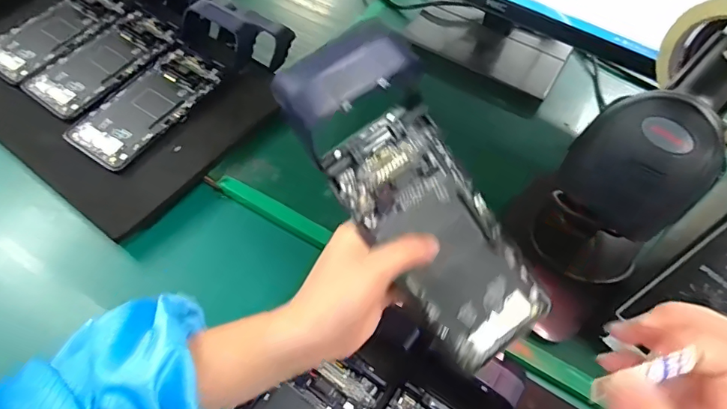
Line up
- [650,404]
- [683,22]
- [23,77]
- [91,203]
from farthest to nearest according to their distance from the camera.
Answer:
[23,77], [91,203], [683,22], [650,404]

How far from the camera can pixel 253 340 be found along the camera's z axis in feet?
0.949

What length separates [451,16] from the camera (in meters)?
0.657

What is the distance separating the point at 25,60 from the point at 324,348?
1.572ft

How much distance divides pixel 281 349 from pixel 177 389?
0.212 feet

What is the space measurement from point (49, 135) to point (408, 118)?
39.1 centimetres

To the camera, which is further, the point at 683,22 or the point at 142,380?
the point at 683,22

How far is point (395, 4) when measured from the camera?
66.8cm

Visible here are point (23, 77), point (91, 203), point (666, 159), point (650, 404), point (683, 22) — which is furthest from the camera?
point (23, 77)

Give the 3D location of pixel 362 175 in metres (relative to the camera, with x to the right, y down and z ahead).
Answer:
(-0.001, -0.018, 0.290)

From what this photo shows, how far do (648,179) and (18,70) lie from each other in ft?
1.975

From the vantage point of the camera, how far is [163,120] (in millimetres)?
481

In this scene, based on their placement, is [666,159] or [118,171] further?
[118,171]

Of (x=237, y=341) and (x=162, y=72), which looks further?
(x=162, y=72)

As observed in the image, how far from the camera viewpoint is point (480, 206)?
306 mm

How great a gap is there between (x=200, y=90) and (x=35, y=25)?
22.1cm

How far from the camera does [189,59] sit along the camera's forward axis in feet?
1.713

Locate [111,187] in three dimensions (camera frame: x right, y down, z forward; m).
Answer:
(-0.245, -0.016, 0.450)

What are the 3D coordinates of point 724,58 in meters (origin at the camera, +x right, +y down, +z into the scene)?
(0.215, -0.087, 0.277)

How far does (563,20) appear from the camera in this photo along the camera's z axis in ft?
1.765

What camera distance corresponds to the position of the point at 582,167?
276mm

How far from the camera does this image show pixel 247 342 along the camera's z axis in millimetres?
290

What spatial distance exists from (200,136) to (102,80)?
132 millimetres
